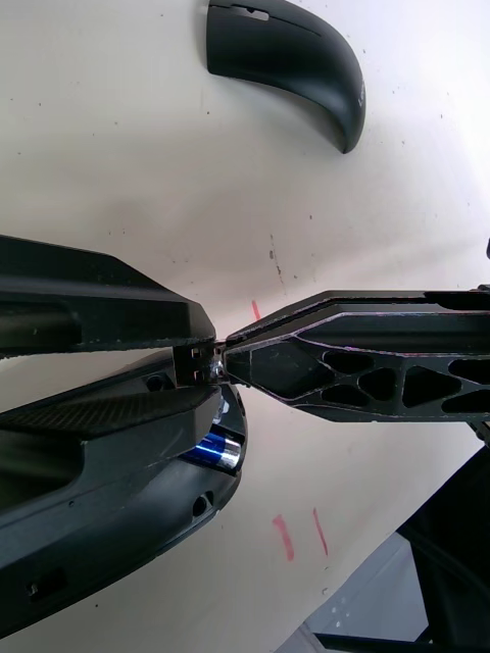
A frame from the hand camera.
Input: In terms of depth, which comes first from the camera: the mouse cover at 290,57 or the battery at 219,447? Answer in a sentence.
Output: The battery is nearer.
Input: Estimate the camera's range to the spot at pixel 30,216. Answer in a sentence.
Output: I'd say 0.134 m.
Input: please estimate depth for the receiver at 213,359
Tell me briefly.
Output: 0.103 m from the camera.
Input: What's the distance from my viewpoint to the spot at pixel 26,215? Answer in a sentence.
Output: I'd say 0.133 m.
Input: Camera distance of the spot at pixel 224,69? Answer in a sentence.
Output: The spot at pixel 224,69 sits about 0.190 m away.
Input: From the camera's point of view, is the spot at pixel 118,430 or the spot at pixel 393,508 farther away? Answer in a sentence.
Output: It's the spot at pixel 393,508.
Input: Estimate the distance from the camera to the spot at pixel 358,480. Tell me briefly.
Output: Estimated at 0.210 m.
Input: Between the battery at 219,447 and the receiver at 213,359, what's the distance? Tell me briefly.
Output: About 0.052 m, straight-line.
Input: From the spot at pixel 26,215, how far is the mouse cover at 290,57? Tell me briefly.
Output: Just about 0.144 m.
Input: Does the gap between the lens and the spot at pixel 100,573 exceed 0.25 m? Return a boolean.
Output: false
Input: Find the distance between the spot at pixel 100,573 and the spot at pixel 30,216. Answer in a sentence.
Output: I'd say 0.113 m.
